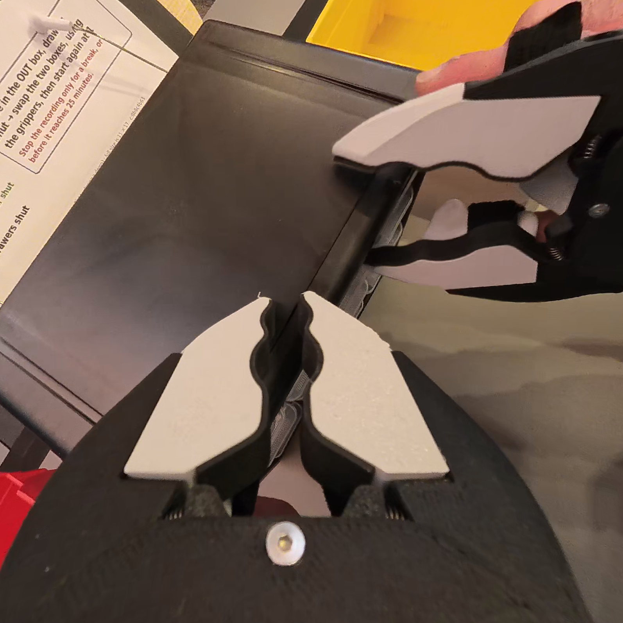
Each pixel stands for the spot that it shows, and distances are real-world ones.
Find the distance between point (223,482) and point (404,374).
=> about 2.1 inches
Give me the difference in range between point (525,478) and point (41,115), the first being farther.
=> about 4.1 inches
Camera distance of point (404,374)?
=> about 3.5 inches
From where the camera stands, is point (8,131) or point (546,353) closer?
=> point (8,131)
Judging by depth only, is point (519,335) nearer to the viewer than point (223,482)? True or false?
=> false
